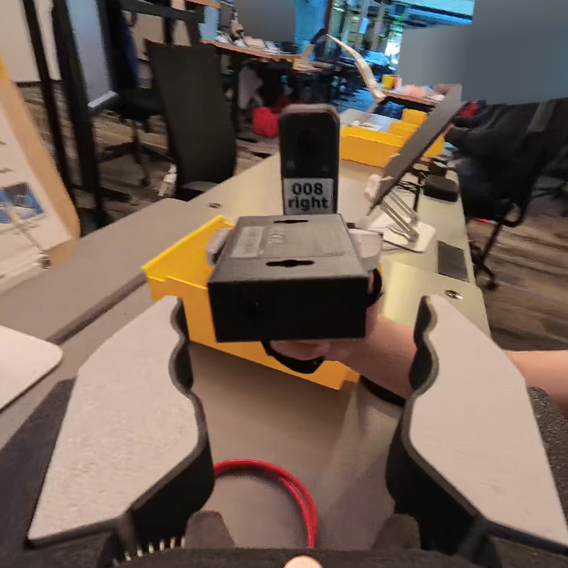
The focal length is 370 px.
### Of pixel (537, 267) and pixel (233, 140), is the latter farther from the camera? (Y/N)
N.

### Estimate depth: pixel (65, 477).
Roughly 7 cm.

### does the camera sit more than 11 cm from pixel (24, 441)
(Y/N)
N.

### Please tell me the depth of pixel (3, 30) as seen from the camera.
Roughly 466 cm.

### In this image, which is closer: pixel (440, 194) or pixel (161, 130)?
Pixel (440, 194).

